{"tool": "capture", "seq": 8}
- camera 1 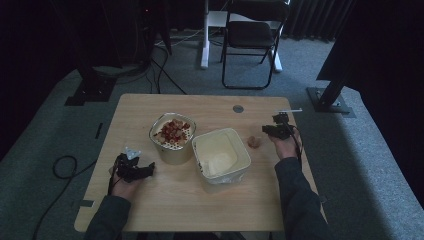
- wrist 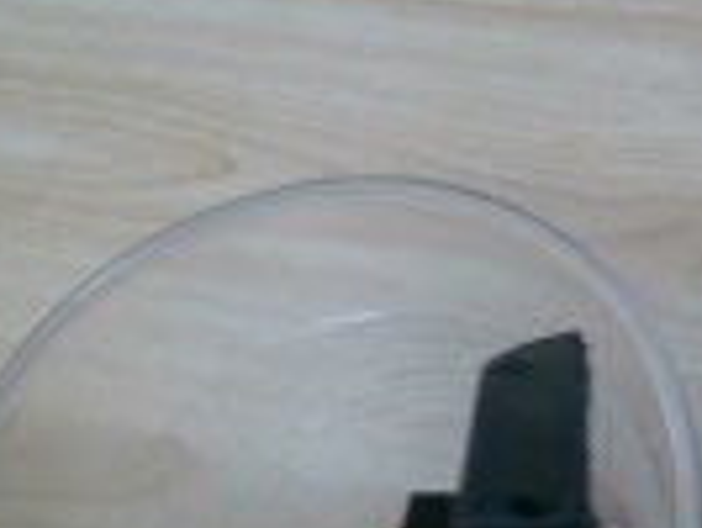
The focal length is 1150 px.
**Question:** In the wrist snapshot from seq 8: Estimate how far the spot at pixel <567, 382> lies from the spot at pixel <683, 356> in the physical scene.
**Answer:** 10.2cm.

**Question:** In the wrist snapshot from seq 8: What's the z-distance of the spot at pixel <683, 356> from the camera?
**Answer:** 19.5cm.

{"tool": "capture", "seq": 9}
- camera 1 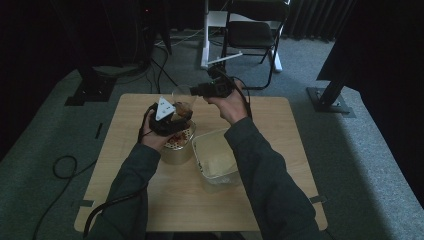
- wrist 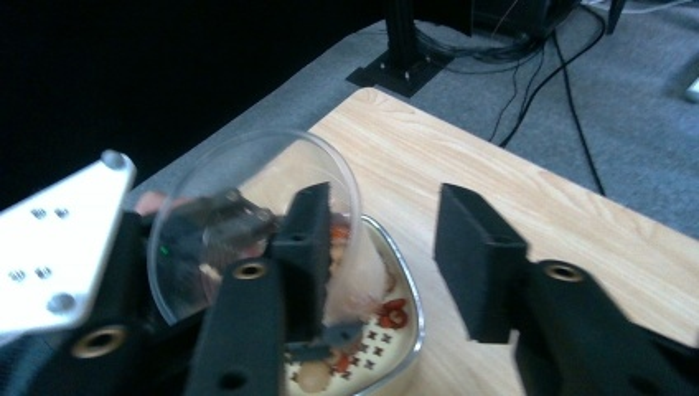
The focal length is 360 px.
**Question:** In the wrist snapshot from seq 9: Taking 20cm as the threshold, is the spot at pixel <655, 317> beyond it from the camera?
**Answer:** Yep.

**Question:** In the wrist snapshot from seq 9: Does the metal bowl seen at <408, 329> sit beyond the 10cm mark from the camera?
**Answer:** Yep.

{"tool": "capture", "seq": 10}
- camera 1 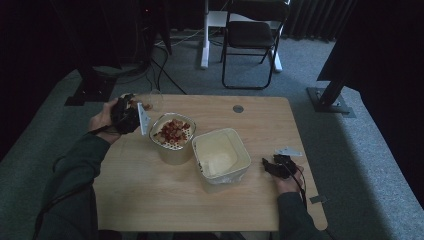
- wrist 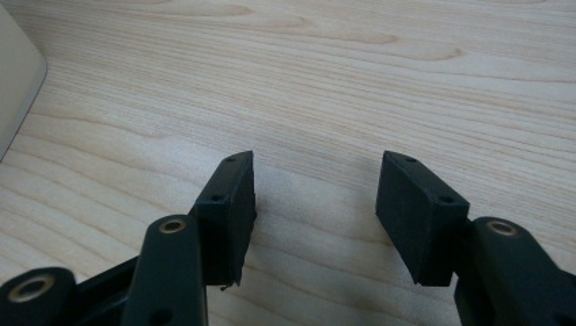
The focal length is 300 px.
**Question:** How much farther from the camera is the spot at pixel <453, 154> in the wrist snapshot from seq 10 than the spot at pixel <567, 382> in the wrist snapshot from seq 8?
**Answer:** 2.0cm.

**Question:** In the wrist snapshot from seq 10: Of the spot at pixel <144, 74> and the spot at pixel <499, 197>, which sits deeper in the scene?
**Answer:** The spot at pixel <144, 74>.

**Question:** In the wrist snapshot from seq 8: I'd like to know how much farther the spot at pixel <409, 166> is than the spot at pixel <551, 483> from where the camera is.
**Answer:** 15.5cm.

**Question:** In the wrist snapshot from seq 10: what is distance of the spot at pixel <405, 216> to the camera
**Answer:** 7.7cm.

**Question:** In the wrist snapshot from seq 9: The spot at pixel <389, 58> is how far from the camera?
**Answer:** 158.6cm.

